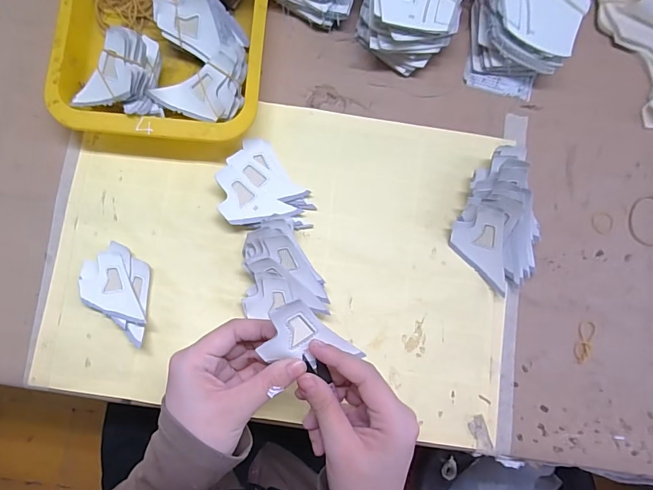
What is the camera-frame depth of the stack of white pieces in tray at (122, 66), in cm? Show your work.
Edge pixels: (71, 105), (158, 105)
True span across the view: about 8.3 cm
Span in the image = 158 - 71 = 87 px
Focal length: about 400 px
Depth = focal length * true span / span in the image = 400 * 8.3 / 87 = 38.2 cm
